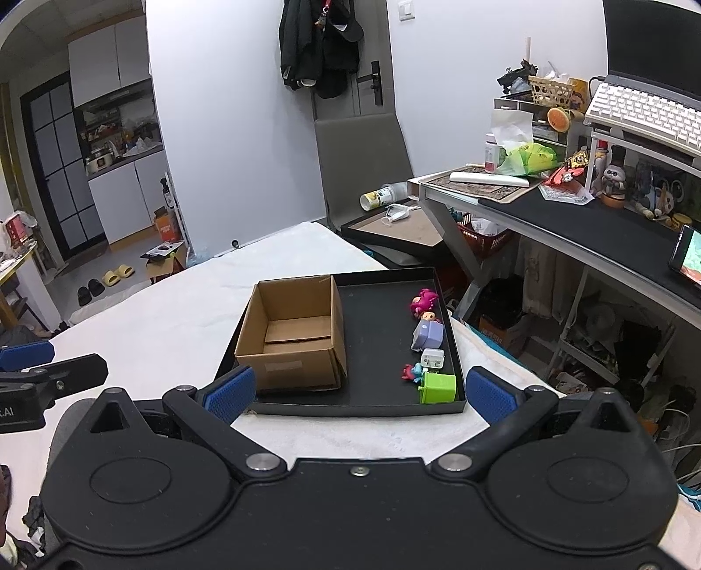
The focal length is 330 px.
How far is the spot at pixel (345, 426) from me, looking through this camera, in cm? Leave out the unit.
44.4
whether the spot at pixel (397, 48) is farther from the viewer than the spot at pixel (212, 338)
Yep
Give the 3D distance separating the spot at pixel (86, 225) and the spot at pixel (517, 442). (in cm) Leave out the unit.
372.8
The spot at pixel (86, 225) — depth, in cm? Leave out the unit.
241.1
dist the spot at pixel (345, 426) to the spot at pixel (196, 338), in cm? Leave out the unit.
39.0
